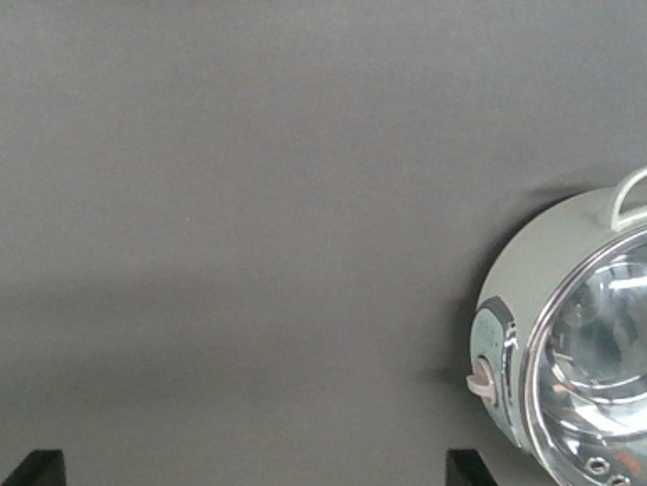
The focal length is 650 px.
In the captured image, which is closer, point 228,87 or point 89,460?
point 228,87

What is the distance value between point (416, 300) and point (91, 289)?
296 mm

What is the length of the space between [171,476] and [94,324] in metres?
0.169

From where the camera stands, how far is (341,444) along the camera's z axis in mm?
625

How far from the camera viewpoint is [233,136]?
0.555 meters

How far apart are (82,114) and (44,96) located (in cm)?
3.6

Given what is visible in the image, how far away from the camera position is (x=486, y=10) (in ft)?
1.791

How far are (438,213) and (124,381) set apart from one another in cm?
32.7

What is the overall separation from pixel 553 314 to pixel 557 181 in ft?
0.485

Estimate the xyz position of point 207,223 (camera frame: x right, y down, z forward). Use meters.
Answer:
(-0.103, -0.017, 0.570)

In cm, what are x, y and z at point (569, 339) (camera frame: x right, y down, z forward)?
(21.6, 8.5, 58.5)

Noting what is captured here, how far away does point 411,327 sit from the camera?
0.603 metres

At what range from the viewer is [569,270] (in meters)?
0.483

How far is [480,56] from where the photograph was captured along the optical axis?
0.554m

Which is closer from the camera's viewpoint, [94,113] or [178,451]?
[94,113]

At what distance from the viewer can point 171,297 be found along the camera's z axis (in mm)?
583

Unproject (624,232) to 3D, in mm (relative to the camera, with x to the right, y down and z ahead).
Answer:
(216, -8, 479)

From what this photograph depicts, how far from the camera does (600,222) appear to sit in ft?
1.646

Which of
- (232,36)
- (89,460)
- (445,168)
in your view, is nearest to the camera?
(232,36)

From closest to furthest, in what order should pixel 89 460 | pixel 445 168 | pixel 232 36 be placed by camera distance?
pixel 232 36
pixel 445 168
pixel 89 460

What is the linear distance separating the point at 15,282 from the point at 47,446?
0.165 meters

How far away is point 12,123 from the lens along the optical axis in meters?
0.541
